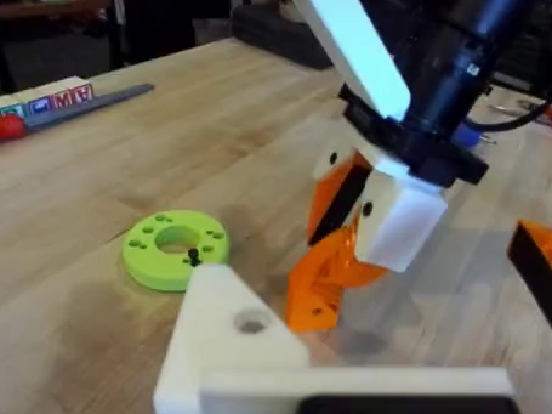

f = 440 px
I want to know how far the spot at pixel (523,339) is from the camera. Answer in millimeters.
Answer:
351 millimeters.
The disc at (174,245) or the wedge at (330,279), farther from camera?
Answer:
The disc.
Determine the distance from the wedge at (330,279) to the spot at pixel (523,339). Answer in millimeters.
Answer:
184 millimeters.
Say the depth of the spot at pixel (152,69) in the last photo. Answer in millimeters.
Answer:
746 millimeters.
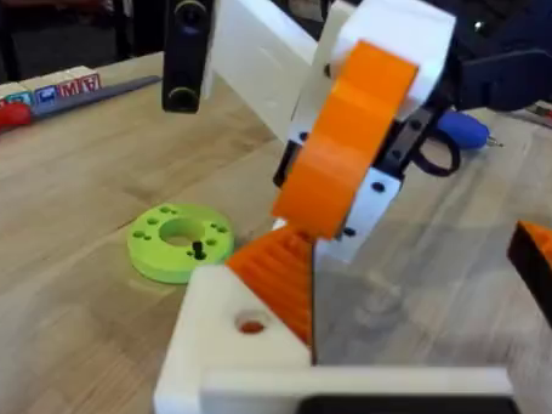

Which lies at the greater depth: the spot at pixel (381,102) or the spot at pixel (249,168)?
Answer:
The spot at pixel (249,168).
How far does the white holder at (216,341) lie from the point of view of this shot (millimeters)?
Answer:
102 millimeters.
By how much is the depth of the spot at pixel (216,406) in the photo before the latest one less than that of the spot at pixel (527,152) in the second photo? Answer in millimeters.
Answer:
533 millimeters.
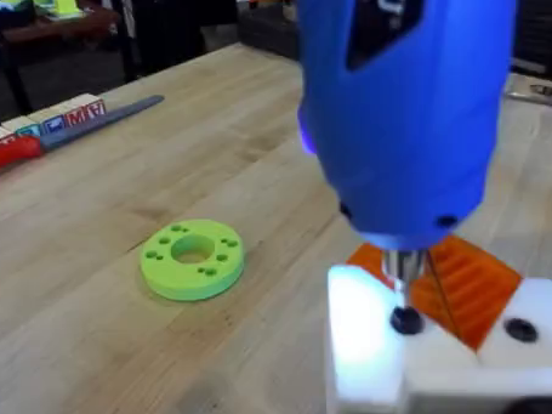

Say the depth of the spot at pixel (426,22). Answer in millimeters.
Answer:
99 millimeters.
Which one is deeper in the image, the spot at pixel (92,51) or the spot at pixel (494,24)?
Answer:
The spot at pixel (92,51).
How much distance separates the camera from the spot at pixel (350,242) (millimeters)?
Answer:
431 millimeters.
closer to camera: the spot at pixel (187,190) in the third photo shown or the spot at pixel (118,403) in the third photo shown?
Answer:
The spot at pixel (118,403) in the third photo shown.
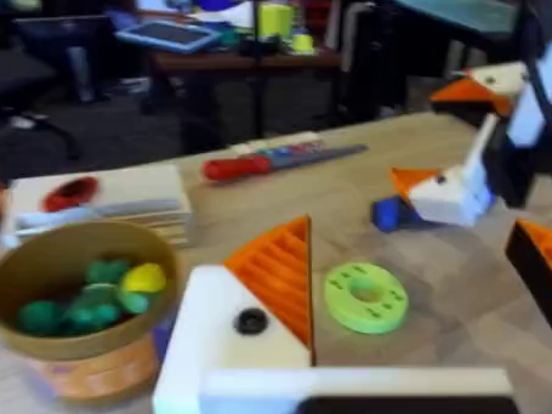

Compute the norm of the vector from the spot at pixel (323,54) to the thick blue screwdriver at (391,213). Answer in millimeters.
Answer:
1273 millimeters.
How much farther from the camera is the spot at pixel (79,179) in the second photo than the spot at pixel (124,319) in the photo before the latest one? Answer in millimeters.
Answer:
111 millimeters.
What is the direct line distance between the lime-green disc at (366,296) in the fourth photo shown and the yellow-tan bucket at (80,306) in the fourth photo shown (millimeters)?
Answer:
256 millimeters.
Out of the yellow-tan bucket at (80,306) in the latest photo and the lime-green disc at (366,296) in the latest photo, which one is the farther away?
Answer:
The lime-green disc.
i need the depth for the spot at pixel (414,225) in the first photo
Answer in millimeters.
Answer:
259 millimeters.
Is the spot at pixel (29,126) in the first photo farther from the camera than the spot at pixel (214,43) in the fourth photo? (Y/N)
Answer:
N.
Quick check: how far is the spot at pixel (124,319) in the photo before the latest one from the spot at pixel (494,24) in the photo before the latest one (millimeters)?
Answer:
336 millimeters.
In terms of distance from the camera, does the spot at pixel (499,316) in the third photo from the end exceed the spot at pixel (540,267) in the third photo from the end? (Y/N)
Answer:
Y.
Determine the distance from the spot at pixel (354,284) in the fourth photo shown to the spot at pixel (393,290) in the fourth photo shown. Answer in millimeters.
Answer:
40 millimeters.
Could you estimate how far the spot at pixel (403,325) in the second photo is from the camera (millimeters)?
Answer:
354 millimeters.
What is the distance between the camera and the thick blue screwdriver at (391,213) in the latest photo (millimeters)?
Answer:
532 millimeters.
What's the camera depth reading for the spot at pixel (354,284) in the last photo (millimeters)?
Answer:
452 millimeters.
